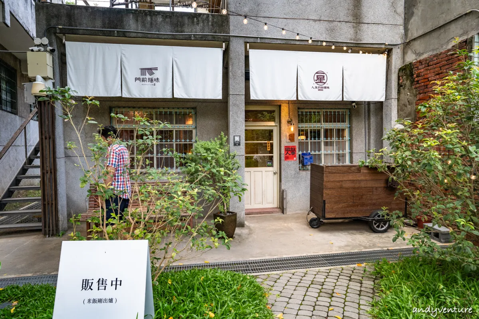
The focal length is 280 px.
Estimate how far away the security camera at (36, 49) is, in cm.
587.5
